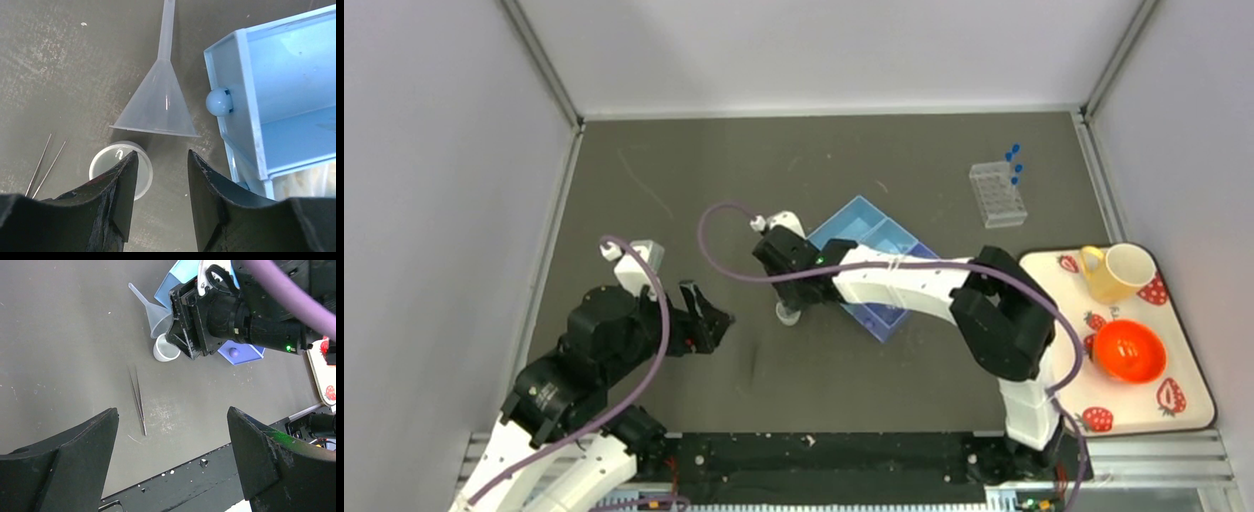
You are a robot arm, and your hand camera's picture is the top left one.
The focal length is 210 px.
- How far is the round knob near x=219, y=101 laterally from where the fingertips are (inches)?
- right 1.4 inches
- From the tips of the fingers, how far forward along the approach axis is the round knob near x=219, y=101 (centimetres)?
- 1.5 centimetres
